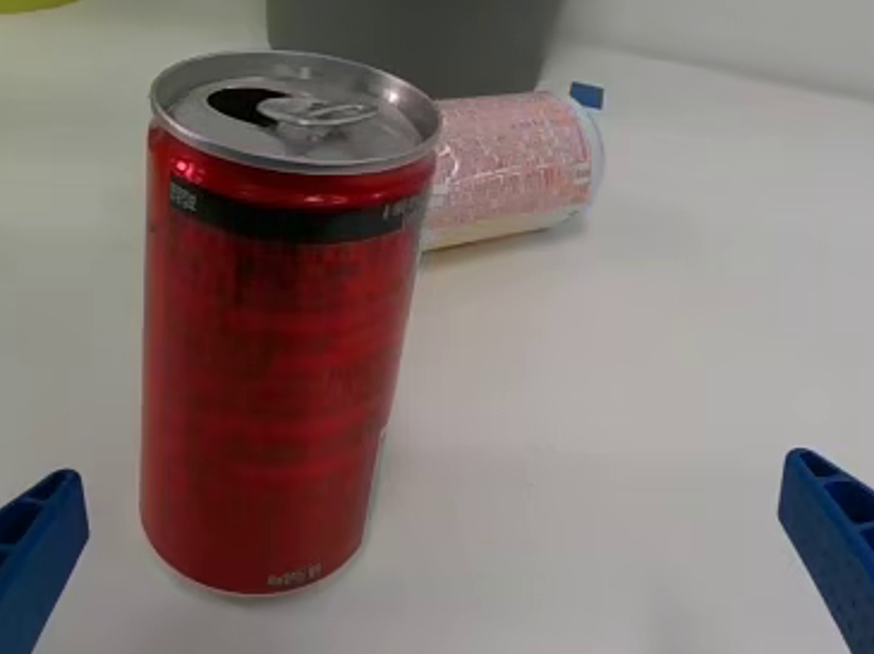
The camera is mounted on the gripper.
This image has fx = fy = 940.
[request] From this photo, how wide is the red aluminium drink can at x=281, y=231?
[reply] 1.9in
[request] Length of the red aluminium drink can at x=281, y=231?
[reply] 4.4in
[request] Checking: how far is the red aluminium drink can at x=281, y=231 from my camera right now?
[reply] 6.0in
